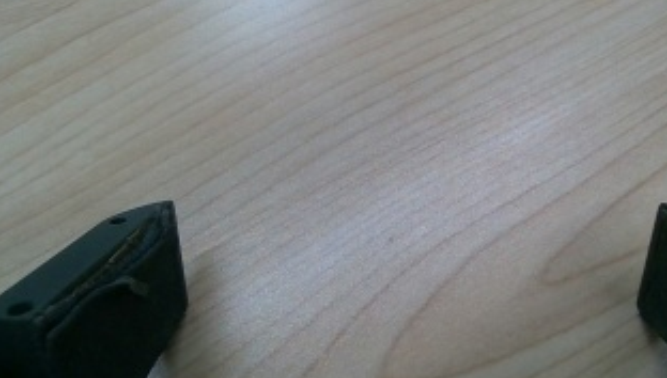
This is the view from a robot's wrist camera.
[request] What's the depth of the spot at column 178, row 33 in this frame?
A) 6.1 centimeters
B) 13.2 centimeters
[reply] B
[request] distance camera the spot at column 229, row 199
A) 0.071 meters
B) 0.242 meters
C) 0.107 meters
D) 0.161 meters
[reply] C
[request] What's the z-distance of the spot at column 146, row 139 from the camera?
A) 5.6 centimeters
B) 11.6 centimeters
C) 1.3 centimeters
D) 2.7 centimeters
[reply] B
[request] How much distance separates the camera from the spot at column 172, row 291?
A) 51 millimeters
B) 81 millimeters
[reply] B
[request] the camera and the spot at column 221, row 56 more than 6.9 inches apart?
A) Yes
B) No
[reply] B
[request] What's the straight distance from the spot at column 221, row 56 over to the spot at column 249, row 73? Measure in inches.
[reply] 0.4 inches
